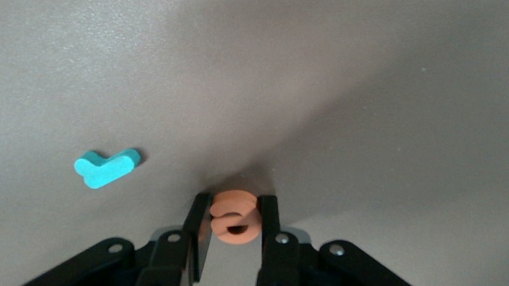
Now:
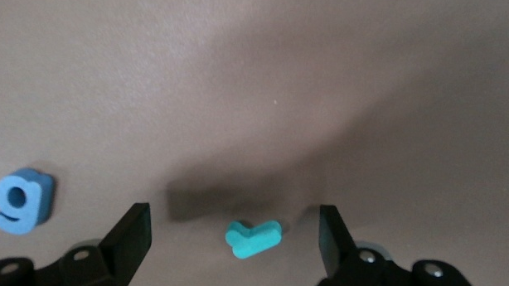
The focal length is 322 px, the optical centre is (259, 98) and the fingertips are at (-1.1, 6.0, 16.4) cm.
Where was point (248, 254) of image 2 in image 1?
[101, 184]
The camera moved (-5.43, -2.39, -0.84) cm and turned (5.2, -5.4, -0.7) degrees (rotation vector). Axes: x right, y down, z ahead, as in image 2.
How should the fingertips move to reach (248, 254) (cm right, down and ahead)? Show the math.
Match in image 1: (101, 184)
Lens distortion: small
Corrected for the turn = (101, 184) rotated by (-5.2, 5.4, 0.7) degrees = (132, 210)
Parallax in x = 132 − 248 = -116 px
Pixels from centre = 132 − 259 = -127 px
Depth = (focal length × move right − pixels from centre × move ahead) / parallax = (322 × (-5.43) − (-127) × (-0.84)) / (-116) = (-1748.46 − 106.68) / (-116) = -1855.14 / (-116) = 16.0 cm
Right of the camera ≈ -0.5 cm
Down from the camera ≈ 7.9 cm
From the fingertips = (right, down, depth) − fingertips = (-0.5, 7.9, 16.0) − (-1.1, 6.0, 16.4) = (0.6, 1.9, -0.4) cm
Between the fingers? no
